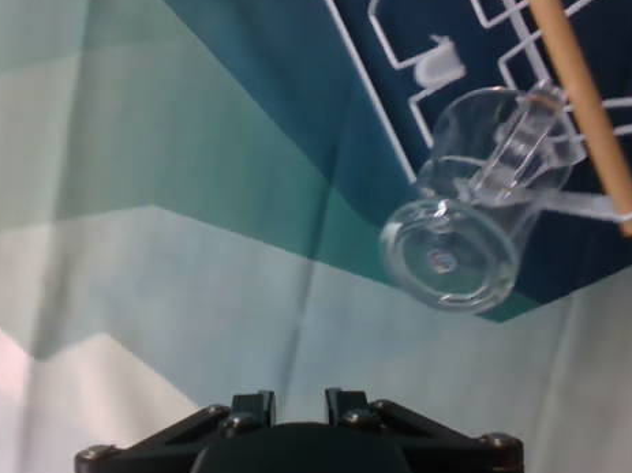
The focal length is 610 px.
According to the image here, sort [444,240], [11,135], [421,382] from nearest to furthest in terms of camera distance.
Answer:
[444,240] < [11,135] < [421,382]

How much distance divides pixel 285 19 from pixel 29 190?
24.0 centimetres

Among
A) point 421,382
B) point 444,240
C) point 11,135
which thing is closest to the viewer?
point 444,240

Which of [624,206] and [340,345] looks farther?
[340,345]

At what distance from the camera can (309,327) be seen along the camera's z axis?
50.9 centimetres

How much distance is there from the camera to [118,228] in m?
0.489

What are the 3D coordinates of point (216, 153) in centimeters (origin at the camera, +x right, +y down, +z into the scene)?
(-7.9, -6.6, 48.7)

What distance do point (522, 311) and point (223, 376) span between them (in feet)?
0.836

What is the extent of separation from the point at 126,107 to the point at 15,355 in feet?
0.711

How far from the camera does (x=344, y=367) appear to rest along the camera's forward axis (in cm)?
51.5

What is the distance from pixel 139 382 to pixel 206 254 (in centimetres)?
11.9

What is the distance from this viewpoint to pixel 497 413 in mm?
528

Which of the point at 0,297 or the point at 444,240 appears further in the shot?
the point at 0,297

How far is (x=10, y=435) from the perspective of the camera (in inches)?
19.71

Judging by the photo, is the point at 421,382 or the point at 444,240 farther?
the point at 421,382

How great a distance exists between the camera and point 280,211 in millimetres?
496

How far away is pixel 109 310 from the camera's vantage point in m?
0.496

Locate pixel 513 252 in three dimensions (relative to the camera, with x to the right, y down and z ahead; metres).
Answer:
(0.100, 0.008, 0.313)

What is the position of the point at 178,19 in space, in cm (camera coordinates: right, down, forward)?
(-10.6, -16.6, 47.2)

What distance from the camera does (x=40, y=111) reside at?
0.474m

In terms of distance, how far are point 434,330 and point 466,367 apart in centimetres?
4.2

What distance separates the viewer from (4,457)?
1.647 feet

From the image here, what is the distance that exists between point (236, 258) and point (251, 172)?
7.1 centimetres
